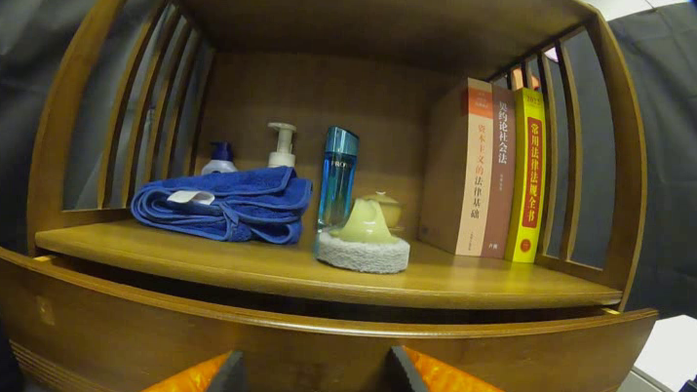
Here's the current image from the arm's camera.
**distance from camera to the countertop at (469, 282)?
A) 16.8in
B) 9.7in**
B)

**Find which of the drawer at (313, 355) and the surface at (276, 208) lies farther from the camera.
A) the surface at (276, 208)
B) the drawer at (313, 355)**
A)

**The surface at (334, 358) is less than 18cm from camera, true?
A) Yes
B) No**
A)

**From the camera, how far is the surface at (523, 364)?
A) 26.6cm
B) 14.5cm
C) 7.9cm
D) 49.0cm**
B)

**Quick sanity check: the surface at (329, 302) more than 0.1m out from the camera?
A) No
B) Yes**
B)

